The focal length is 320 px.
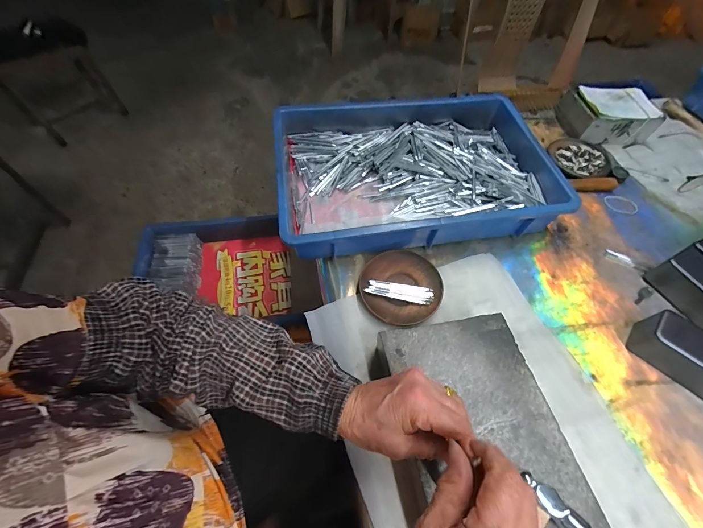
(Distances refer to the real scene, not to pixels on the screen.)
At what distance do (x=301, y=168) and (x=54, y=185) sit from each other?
1.29 metres

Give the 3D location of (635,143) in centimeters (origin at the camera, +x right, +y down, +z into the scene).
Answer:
(56.8, -24.1, 63.3)

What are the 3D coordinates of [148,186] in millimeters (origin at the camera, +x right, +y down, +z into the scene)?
(-840, -321, 1306)

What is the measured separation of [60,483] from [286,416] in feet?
0.48

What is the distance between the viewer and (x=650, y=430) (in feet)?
1.22

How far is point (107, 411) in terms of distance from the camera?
0.812 feet

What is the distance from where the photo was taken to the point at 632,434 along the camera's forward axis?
370mm

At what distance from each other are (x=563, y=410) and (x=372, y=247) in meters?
0.31

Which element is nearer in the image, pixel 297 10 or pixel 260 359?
pixel 260 359

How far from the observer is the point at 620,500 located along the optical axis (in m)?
0.33

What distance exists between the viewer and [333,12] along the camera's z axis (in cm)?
141.1

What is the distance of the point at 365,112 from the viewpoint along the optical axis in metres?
0.56

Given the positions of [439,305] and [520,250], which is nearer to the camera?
[439,305]

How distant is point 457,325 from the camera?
37.0cm

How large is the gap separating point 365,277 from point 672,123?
2.562 ft

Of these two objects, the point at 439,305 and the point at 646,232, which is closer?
the point at 439,305

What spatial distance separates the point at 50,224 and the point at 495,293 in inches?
62.58

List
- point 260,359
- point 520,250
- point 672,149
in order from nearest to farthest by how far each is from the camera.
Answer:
point 260,359
point 520,250
point 672,149

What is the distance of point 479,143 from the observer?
1.868 feet

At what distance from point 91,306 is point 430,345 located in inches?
12.78

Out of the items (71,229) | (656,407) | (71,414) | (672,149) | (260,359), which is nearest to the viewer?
(71,414)

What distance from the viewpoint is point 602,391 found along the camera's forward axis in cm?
39.2

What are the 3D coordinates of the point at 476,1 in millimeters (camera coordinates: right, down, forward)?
(303, -636, 766)
